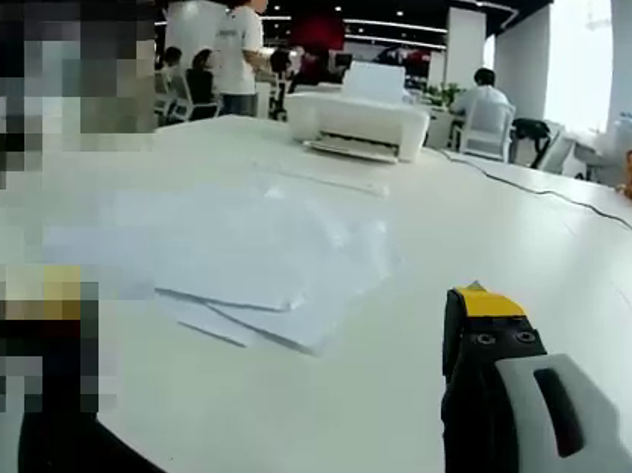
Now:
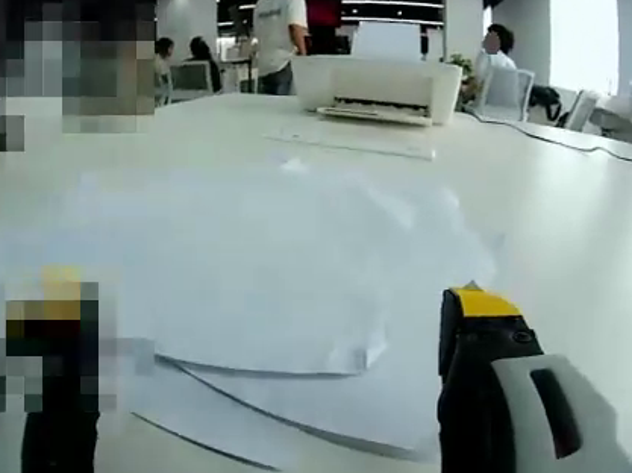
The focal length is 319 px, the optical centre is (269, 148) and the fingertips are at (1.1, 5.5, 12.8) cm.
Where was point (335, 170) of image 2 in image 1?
[303, 200]
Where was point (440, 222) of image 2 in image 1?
[364, 246]
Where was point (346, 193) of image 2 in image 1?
[306, 217]
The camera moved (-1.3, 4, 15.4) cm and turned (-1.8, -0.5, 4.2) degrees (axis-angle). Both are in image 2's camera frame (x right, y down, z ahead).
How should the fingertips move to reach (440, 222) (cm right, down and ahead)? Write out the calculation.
Same point in image 1: (364, 246)
Lens distortion: too large to triangulate
Estimated depth ≈ 24.8 cm
Right of the camera ≈ 15.1 cm
Down from the camera ≈ 6.5 cm
From the fingertips = (right, down, depth) - fingertips = (15.1, 6.5, 24.8) - (1.1, 5.5, 12.8) = (14.0, 1.0, 12.0) cm
Between the fingers? no
